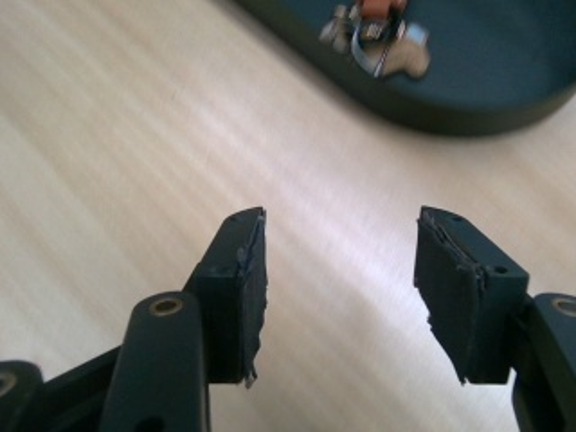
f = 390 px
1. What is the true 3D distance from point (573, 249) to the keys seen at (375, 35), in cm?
approx 13.8 cm
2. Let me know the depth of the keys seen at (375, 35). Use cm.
I'd estimate 19.8 cm.
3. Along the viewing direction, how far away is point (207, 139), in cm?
Somewhere near 19.5 cm.
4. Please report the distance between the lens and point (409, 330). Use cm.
About 15.9 cm.
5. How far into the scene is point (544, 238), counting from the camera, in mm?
165 mm from the camera.
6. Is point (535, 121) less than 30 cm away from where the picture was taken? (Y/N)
Y
